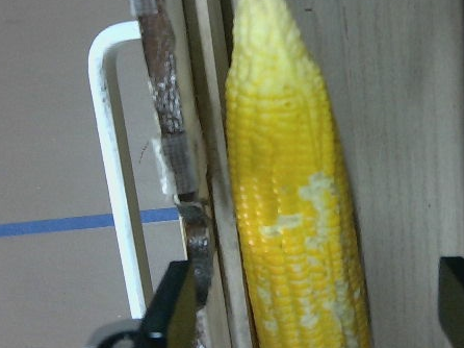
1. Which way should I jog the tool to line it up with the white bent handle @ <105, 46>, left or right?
left
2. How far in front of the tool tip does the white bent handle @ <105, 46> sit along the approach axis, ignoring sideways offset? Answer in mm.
44
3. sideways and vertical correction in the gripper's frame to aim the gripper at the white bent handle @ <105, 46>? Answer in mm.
left 82 / up 76
